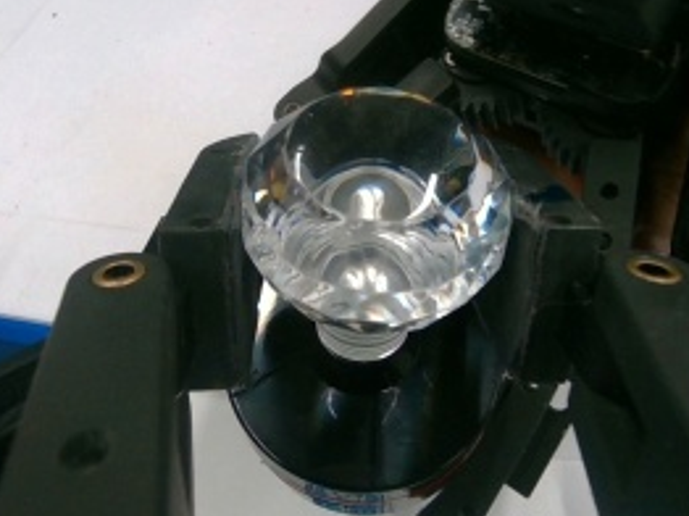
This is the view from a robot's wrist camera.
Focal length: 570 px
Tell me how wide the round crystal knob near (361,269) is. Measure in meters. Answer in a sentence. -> The width across the round crystal knob near (361,269) works out to 0.038 meters.
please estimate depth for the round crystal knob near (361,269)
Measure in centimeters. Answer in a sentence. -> Along the camera's viewing axis, the round crystal knob near (361,269) is 7.9 centimeters out.
